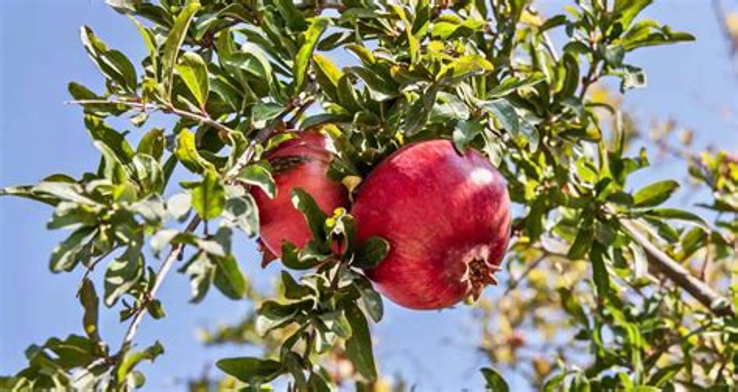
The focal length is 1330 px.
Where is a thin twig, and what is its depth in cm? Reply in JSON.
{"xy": [192, 229], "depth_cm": 65.5}
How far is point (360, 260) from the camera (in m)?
0.711
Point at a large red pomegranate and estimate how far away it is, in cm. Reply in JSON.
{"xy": [435, 223], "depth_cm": 70.9}
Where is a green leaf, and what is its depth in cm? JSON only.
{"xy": [307, 50], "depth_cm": 73.1}
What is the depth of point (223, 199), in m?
0.633
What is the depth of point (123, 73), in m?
0.760
